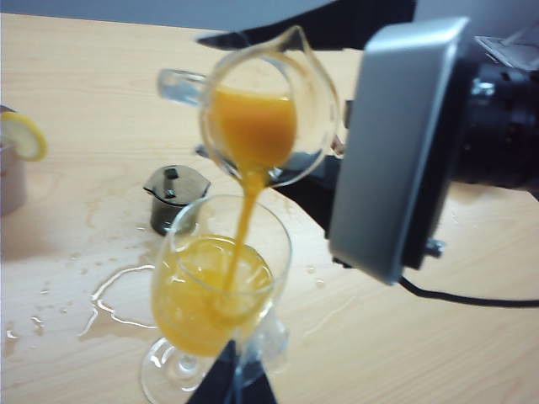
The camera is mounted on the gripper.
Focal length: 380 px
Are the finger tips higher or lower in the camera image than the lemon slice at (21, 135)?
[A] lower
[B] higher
A
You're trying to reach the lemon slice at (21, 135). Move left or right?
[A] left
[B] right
A
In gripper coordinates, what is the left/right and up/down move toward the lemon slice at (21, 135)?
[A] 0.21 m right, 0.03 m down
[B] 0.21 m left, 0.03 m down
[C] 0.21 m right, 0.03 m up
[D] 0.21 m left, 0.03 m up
B
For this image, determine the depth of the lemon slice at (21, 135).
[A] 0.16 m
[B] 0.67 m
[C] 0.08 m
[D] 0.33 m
D
